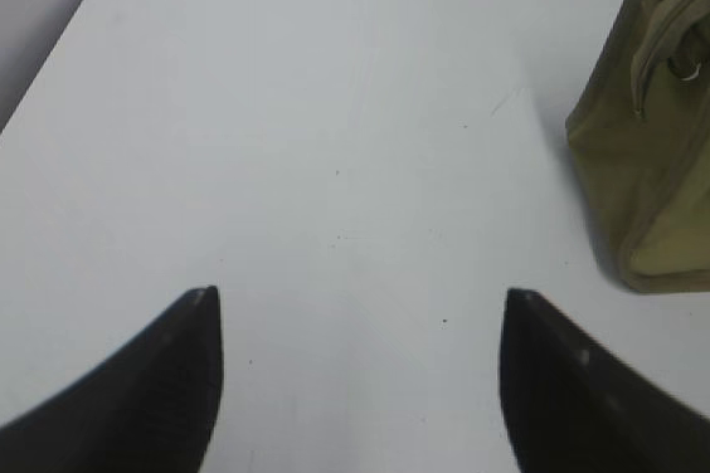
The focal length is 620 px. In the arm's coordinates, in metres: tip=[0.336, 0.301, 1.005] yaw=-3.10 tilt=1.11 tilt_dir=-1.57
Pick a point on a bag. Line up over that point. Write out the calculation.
Bag: pixel (659, 125)
Spot straight below the gripper: below the image
Offset right in the image ≈ 0.210 m
Offset up in the image ≈ 0.240 m
Image right, in the arm's axes = (cos(yaw), sin(yaw)) = (cos(-3.10), sin(-3.10)) = (-0.999, -0.042)
Image up, in the arm's axes = (-sin(yaw), cos(yaw)) = (0.042, -0.999)
Move = offset right × image right + offset up × image up = 0.210 × (-0.999, -0.042) + 0.240 × (0.042, -0.999) = (-0.200, -0.249) m
Target = tip + move = (0.336, 0.301) + (-0.200, -0.249) = (0.136, 0.052) m
Distance to move = √((-0.200)² + (-0.249)²) = 0.319 m
Lined up to begin with (within 0.02 m)? 0.319 ≥ 0.02, so no
